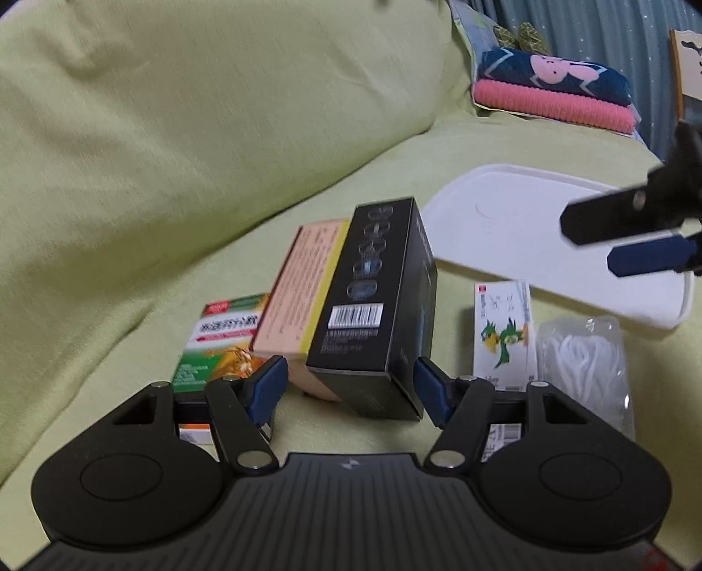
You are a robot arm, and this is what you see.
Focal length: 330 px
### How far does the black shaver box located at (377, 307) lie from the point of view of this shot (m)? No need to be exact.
0.17 meters or so.

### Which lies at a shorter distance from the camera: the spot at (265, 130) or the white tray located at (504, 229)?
Closer: the white tray located at (504, 229)

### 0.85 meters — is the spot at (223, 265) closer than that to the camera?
Yes

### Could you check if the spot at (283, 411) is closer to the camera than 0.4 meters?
Yes

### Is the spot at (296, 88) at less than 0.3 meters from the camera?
No

